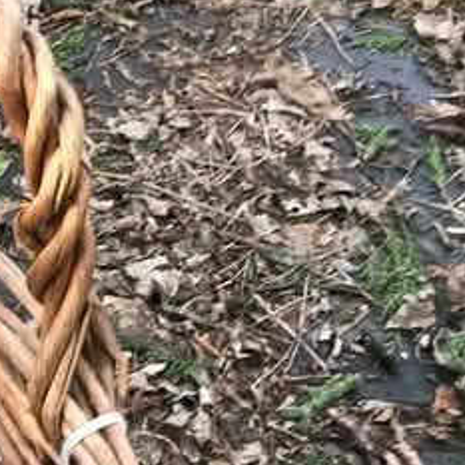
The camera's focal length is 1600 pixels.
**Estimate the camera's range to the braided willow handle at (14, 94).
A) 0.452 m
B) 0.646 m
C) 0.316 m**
B

